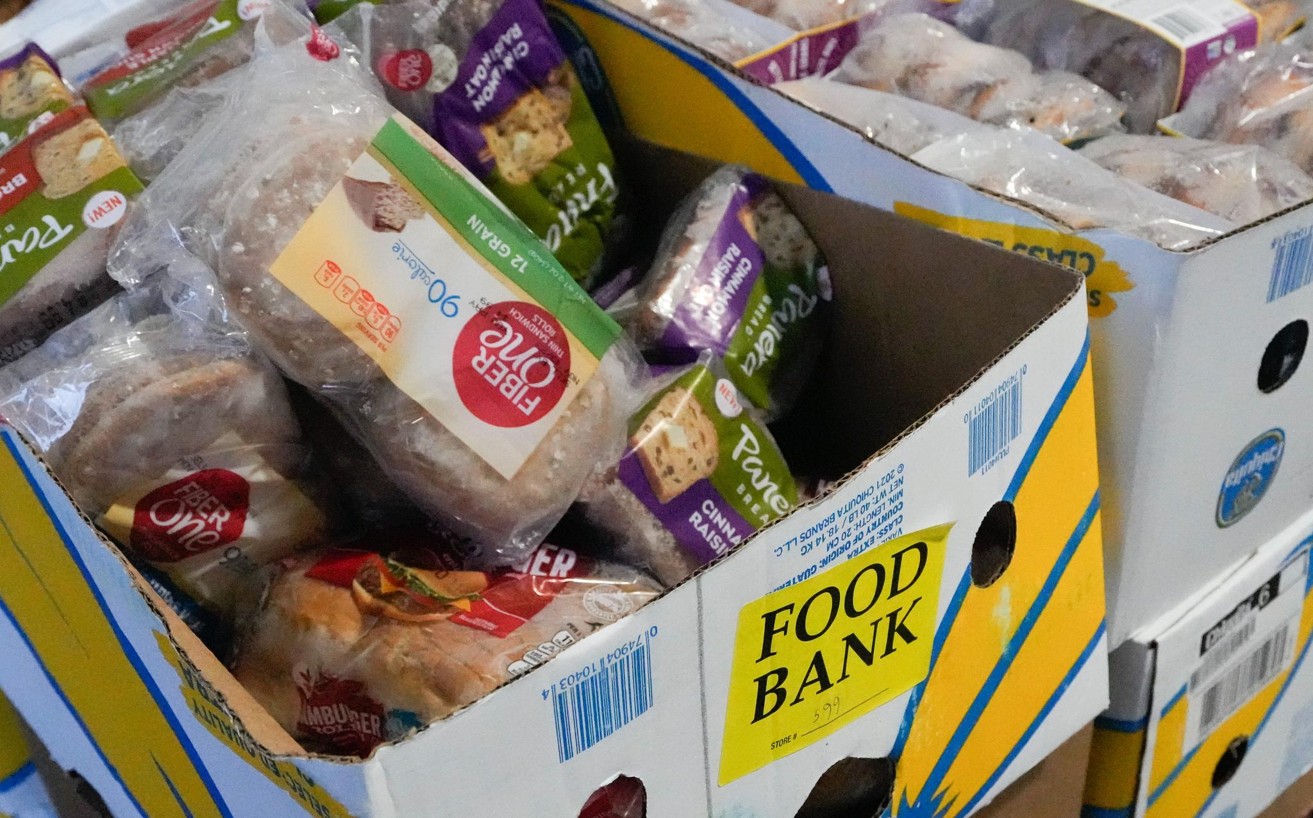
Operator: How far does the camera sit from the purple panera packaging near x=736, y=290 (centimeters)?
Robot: 95
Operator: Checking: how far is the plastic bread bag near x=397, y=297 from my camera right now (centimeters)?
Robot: 76
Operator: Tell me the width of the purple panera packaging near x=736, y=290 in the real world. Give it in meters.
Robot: 0.11
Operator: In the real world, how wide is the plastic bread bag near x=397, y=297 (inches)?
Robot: 5
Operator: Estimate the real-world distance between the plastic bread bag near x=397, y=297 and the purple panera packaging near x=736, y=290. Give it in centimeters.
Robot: 25
